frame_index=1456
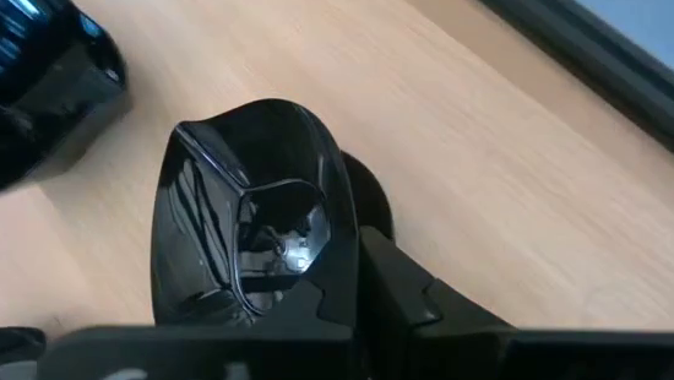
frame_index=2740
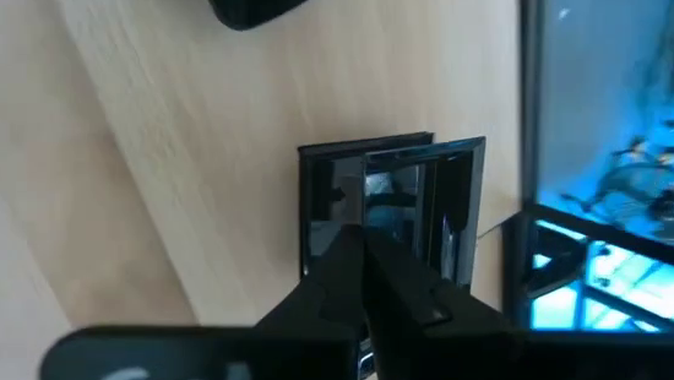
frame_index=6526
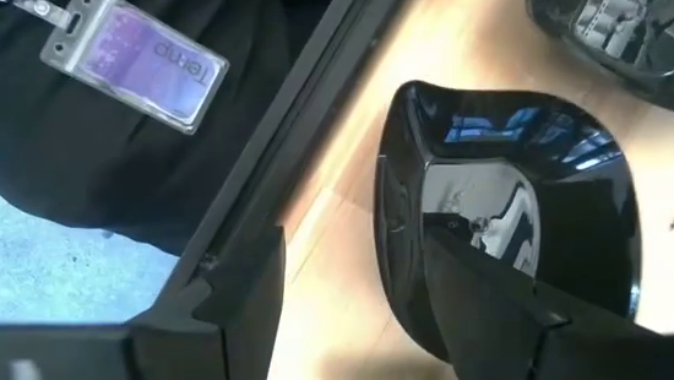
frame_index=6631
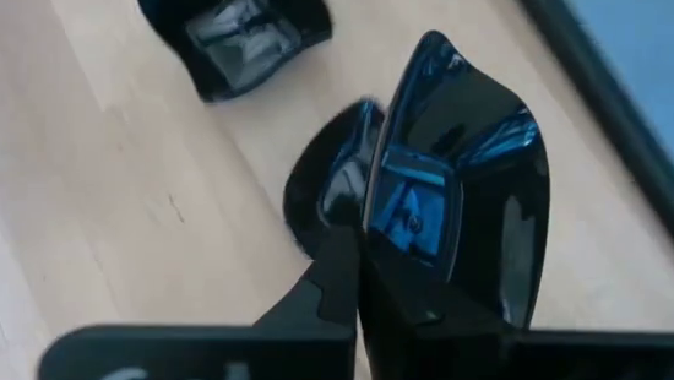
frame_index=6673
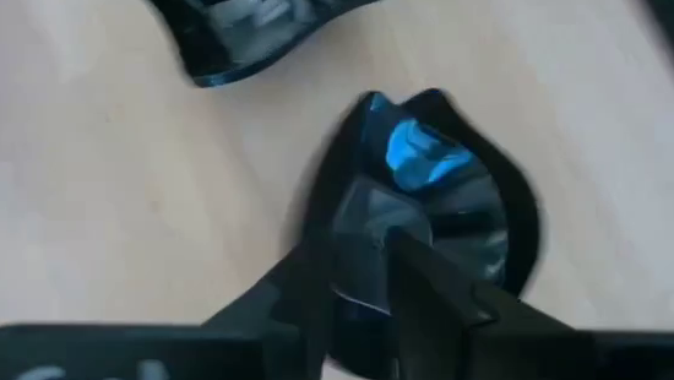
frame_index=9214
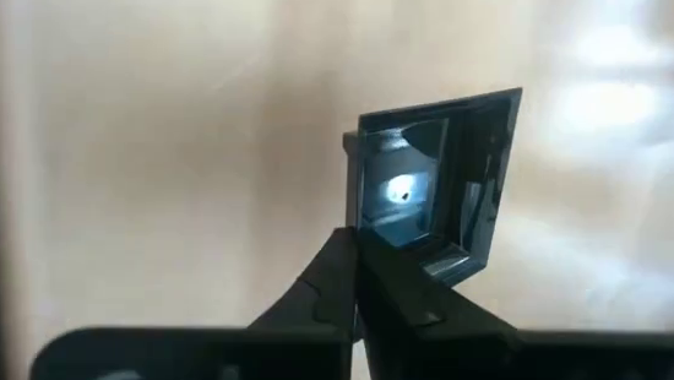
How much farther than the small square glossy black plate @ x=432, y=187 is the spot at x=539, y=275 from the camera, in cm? 9.8 cm
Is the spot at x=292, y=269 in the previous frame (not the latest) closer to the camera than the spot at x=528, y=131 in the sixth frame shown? yes
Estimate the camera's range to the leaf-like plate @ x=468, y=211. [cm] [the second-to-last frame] 12.8 cm
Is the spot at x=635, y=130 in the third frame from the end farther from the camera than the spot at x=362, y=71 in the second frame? yes
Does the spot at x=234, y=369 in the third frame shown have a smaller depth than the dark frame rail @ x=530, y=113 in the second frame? yes
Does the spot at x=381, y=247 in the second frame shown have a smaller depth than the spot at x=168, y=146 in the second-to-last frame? yes
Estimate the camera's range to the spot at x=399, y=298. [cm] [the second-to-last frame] 9.6 cm
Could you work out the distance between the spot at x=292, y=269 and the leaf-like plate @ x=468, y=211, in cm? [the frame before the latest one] 7.0 cm
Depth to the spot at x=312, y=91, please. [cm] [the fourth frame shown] 24.7 cm
